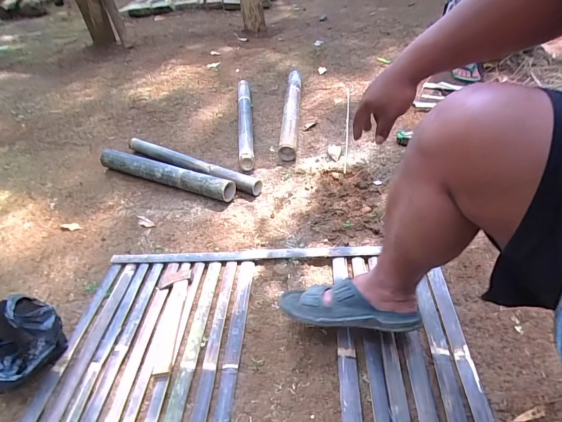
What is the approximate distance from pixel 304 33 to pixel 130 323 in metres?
2.28

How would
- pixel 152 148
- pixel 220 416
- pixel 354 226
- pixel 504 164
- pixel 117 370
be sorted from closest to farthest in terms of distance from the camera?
pixel 504 164, pixel 220 416, pixel 117 370, pixel 354 226, pixel 152 148

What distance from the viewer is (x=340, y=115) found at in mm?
1522

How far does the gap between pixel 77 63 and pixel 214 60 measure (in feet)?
3.27

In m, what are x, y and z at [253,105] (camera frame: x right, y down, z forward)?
(-0.132, -0.513, 1.672)

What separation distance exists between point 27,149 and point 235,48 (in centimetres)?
134.5

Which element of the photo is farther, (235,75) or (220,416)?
(235,75)

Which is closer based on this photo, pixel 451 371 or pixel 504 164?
pixel 504 164

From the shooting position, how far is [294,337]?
76.3 centimetres

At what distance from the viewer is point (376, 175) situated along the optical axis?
1168mm

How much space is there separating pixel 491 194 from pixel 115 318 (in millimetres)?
826

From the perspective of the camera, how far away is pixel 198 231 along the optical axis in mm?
1057

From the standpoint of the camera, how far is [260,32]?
8.296ft

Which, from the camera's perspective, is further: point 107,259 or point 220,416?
point 107,259

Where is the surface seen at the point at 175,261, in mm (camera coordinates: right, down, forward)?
(-293, 139, 950)

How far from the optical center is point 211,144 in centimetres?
142.9

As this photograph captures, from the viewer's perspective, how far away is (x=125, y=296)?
876 mm

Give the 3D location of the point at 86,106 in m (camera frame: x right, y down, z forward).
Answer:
(-0.974, -0.521, 1.716)

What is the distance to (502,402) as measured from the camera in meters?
0.63

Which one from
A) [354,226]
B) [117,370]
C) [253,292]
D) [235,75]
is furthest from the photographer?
[235,75]

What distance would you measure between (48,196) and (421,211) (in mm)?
1310

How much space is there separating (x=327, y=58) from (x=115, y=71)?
1.29 metres

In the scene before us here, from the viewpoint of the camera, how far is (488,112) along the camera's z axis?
0.36 metres
